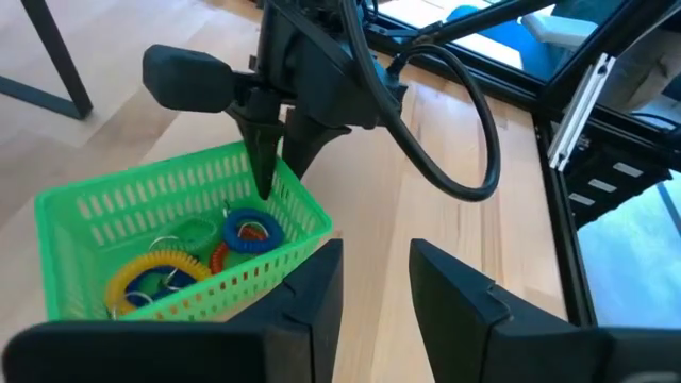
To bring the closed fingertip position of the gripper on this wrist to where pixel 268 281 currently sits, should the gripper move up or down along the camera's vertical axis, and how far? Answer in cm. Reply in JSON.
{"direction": "down", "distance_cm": 4.0}

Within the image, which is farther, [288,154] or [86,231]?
[288,154]

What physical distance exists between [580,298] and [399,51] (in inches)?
15.02

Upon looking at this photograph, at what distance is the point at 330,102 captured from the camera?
0.201 meters

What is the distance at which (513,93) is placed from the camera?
0.515m

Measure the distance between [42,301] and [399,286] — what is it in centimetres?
25.7

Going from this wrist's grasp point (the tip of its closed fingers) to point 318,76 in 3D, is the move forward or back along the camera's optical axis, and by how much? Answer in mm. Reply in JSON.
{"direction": "forward", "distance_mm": 94}

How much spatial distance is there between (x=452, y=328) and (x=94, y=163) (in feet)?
1.042

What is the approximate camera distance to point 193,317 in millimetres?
207

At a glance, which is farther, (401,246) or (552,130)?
(552,130)

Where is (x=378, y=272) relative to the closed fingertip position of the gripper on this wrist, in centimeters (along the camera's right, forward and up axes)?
(2.0, 19.2, -4.9)

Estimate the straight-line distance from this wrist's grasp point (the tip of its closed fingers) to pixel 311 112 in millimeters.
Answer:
131

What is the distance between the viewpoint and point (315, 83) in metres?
0.206

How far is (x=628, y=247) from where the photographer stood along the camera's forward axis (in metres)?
1.658

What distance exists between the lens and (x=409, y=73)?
493mm

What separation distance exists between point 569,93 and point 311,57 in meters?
0.436

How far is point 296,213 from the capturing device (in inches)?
10.11

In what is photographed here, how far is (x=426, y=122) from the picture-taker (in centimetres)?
43.9

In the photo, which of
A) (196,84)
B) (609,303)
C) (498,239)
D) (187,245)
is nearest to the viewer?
(196,84)

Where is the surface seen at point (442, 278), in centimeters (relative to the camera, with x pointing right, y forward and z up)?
(2.3, 7.9, -1.9)

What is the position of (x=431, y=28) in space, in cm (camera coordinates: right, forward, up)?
(12.2, 47.5, 23.1)

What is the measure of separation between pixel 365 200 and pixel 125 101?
251mm

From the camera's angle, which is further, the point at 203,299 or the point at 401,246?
the point at 401,246

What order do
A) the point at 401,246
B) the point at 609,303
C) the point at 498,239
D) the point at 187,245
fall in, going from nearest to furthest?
1. the point at 187,245
2. the point at 401,246
3. the point at 498,239
4. the point at 609,303

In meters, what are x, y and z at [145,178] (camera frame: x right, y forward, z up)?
(-0.133, 0.230, 0.011)

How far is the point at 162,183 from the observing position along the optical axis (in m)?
0.240

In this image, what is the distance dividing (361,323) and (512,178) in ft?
0.913
